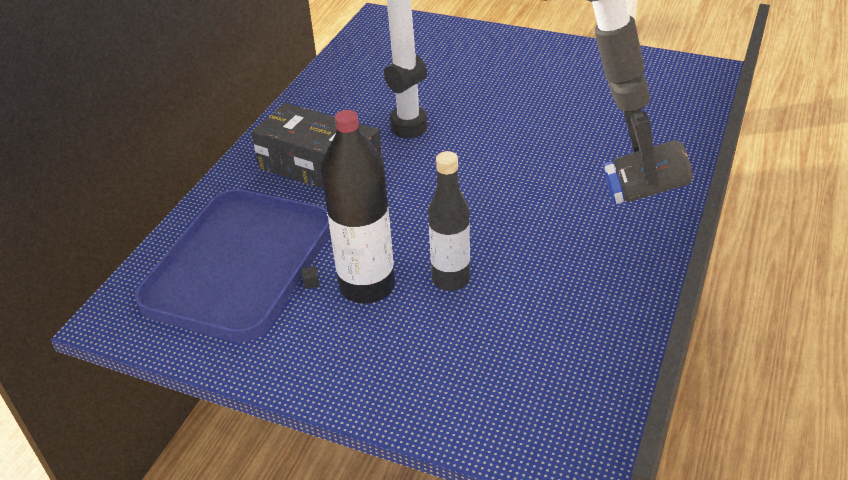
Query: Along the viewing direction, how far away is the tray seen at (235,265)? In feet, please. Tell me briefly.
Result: Looks like 4.6 feet.
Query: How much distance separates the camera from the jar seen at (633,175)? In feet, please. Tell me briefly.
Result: About 4.1 feet.
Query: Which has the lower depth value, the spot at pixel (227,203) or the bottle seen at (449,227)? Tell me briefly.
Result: The bottle seen at (449,227), it seems.
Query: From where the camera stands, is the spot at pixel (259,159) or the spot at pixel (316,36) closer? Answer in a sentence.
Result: The spot at pixel (259,159) is nearer.
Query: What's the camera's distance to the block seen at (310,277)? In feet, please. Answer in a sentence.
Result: It's roughly 4.5 feet from the lens.
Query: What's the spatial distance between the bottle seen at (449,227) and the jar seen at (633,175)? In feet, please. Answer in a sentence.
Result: My estimate is 0.9 feet.
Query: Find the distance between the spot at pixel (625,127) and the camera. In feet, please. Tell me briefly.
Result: Around 5.4 feet.
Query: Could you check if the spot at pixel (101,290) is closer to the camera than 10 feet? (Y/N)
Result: Y
